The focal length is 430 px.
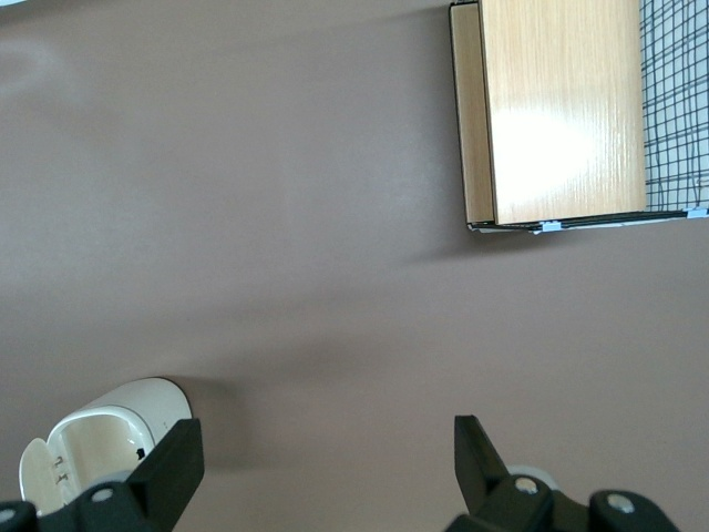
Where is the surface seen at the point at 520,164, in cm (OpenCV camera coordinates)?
(16.7, -10.7, 44.3)

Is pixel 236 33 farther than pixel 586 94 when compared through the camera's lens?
Yes

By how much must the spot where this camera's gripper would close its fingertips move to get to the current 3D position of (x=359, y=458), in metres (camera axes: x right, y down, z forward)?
(0.010, 0.236, 0.488)

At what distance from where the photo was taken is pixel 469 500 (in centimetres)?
11.8

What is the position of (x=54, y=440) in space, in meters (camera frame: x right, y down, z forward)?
(-0.365, 0.208, 0.506)

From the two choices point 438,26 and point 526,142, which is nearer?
point 526,142

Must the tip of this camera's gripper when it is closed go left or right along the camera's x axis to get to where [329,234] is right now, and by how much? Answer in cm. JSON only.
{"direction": "left", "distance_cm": 3.3}

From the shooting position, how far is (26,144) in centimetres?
61.2

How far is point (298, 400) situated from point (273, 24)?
1.764 ft

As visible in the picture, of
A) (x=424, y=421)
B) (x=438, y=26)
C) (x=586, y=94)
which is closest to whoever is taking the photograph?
(x=586, y=94)

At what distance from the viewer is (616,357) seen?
615mm

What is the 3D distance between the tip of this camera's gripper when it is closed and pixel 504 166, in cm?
36.6

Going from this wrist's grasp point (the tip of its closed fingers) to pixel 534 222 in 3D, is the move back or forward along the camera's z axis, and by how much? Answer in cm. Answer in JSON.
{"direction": "forward", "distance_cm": 30.2}

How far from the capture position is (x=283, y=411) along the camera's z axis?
639 mm

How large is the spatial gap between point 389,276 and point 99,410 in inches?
15.89

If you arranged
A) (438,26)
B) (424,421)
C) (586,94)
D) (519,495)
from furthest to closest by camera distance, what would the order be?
1. (424,421)
2. (438,26)
3. (586,94)
4. (519,495)

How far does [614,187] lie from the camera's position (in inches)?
17.38

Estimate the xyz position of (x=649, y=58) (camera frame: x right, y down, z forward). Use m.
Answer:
(0.288, -0.208, 0.420)

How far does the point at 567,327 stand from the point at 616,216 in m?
0.22

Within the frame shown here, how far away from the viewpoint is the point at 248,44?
1.934 feet

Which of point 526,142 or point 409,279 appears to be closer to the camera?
point 526,142

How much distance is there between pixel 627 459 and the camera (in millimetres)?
629

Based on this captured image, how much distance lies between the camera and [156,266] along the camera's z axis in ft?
2.04

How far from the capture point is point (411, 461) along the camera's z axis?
0.64 meters

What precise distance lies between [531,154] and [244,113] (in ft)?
1.27

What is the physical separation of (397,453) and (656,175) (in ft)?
1.62

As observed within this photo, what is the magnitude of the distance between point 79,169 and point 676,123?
28.94 inches
